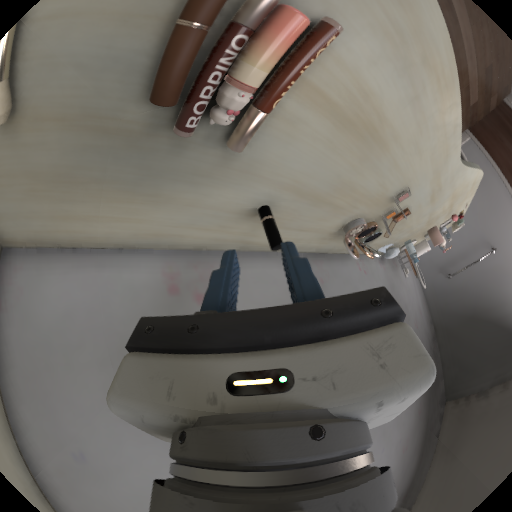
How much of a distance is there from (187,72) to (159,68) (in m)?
0.02

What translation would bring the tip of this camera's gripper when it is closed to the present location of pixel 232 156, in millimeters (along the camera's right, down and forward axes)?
(-26, -96, 13)

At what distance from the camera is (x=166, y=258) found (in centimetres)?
29.5

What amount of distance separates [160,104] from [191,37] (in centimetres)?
4.8

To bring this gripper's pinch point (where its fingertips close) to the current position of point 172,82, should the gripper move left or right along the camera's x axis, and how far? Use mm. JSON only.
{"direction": "left", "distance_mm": 53}

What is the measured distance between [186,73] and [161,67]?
0.054ft

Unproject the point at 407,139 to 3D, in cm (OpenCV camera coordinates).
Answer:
(20.9, -16.1, 19.0)

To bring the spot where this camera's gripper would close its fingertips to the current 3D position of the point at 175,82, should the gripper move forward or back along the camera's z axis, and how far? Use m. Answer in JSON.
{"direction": "back", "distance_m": 0.082}

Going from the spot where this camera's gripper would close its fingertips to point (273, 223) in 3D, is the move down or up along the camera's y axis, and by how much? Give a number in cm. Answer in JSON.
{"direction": "up", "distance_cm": 4.3}

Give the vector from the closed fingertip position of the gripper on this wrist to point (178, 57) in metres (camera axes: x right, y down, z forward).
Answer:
(-0.046, -0.111, -0.097)

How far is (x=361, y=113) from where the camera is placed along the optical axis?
15.0 cm

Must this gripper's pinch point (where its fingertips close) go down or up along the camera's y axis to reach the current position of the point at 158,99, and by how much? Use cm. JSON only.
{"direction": "up", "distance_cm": 9.8}

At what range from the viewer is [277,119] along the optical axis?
148mm

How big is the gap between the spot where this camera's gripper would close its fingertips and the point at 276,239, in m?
0.09

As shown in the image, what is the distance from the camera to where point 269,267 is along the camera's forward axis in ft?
1.37

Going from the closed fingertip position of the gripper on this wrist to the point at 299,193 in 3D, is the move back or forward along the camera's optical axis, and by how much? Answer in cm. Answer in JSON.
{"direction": "forward", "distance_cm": 10.2}

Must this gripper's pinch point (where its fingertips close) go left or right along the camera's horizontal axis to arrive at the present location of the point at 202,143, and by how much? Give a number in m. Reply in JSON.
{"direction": "left", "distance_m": 0.050}

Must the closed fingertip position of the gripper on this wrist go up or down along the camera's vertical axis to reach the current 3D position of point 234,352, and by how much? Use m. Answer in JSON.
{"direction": "down", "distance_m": 0.032}

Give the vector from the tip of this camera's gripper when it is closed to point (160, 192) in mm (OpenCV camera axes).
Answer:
(-104, -68, 26)

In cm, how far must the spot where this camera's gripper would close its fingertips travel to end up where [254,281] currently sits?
21.9
